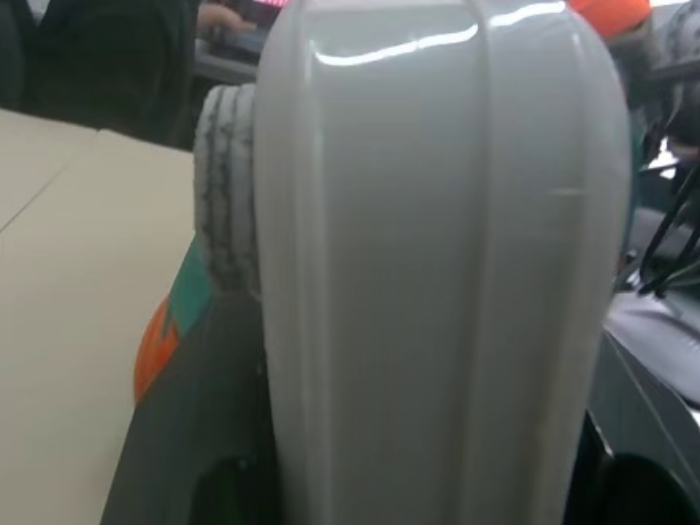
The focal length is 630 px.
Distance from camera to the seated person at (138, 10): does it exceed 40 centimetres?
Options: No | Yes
Yes
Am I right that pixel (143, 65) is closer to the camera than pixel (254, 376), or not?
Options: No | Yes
No
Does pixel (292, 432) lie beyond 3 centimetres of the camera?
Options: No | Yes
Yes
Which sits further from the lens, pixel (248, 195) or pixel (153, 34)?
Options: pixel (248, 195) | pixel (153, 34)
pixel (153, 34)
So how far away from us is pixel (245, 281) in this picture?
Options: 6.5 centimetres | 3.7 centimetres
6.5 centimetres
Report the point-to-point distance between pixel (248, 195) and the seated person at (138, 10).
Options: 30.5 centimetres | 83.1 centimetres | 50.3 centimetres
83.1 centimetres
